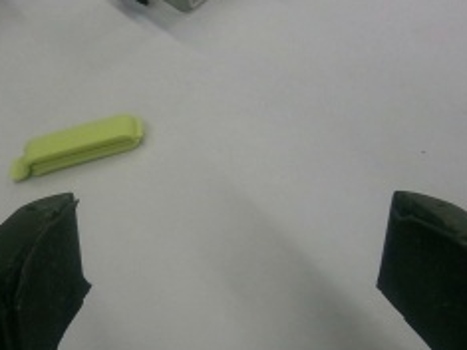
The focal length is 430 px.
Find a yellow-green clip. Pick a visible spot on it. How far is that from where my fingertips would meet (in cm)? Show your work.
Where the fingertips would meet: at (234, 253), depth ~ 11.2 cm
Yellow-green clip: at (102, 138), depth ~ 18.4 cm
Forward = object depth - fingertip depth = 18.4 - 11.2 = 7.2 cm
Right of the fingertips ~ -5.0 cm
Down from the fingertips ~ -4.5 cm
Distance = sqrt(forward**2 + right**2 + down**2) = sqrt(7.2**2 + (-5.0)**2 + (-4.5)**2) = 9.9 cm
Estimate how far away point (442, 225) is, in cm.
8.1
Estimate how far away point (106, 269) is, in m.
0.166
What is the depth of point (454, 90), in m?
0.162
